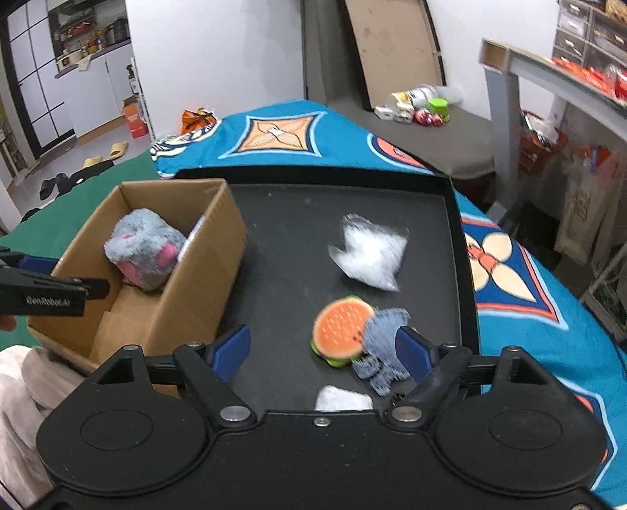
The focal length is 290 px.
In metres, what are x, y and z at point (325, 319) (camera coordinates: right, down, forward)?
(0.002, 0.053, 0.249)

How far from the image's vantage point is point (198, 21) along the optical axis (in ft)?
3.310

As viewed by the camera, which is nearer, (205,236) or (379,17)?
(205,236)

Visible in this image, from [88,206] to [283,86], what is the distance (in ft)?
4.743

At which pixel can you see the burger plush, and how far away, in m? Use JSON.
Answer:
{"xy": [341, 330], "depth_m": 0.241}

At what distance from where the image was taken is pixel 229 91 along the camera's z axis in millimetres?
1373

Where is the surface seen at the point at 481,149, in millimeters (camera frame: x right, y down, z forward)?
(371, -254, 577)

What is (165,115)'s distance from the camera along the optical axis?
1273 millimetres

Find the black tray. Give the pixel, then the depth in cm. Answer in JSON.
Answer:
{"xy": [392, 204], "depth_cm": 38.1}

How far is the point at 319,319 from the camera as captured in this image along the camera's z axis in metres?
0.251

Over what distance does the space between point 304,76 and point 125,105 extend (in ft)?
4.358

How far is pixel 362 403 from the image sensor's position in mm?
204

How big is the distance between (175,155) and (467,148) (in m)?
0.639

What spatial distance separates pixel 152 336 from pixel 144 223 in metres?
0.158

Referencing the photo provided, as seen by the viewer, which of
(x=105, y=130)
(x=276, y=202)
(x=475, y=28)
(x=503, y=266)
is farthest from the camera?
(x=105, y=130)

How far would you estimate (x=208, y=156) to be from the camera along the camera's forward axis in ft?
1.679

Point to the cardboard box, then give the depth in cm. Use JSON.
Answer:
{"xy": [204, 283], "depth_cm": 23.0}

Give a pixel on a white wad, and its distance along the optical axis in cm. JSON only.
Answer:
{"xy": [343, 398], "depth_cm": 20.6}

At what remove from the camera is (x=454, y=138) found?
613 millimetres

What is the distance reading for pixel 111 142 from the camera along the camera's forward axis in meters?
1.751

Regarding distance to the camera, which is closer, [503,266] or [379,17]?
[503,266]
